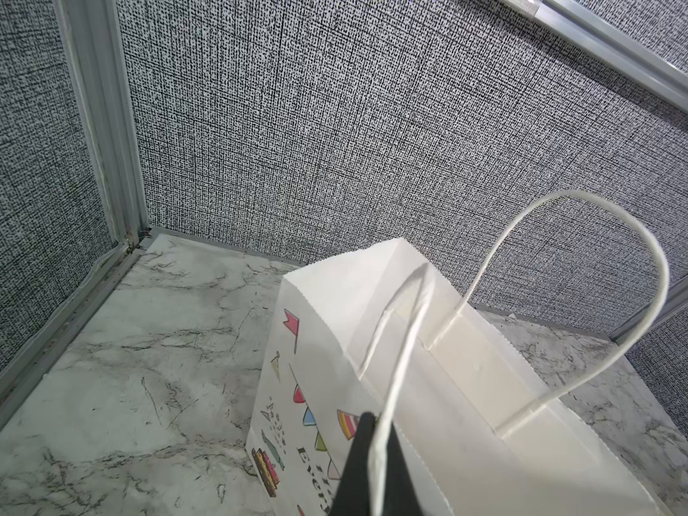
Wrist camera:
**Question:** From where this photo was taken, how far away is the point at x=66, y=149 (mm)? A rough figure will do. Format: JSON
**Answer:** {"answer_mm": 366}

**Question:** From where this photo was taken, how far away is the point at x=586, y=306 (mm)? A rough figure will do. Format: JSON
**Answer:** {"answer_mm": 652}

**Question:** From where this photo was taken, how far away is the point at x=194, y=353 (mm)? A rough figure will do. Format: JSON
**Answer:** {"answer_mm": 382}

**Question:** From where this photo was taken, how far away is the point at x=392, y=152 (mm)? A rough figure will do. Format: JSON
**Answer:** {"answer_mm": 444}

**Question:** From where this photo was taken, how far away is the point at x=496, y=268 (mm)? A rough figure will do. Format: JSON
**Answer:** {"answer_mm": 583}

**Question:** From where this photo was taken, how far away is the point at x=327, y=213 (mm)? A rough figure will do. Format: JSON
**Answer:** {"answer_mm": 511}

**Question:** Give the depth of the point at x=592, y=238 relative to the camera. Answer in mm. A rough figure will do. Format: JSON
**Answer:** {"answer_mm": 538}

